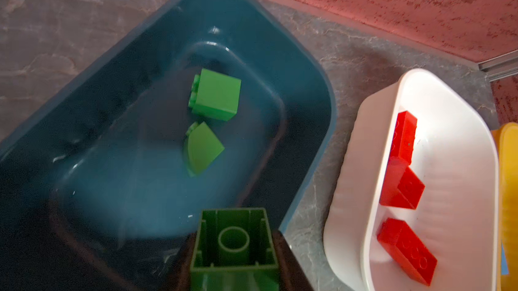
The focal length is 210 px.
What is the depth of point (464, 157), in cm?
26.6
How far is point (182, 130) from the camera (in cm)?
20.1
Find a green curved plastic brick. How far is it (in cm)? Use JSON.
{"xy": [222, 248], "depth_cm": 8.5}
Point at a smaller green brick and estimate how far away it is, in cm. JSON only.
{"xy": [214, 99], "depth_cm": 18.5}
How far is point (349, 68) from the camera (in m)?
0.293
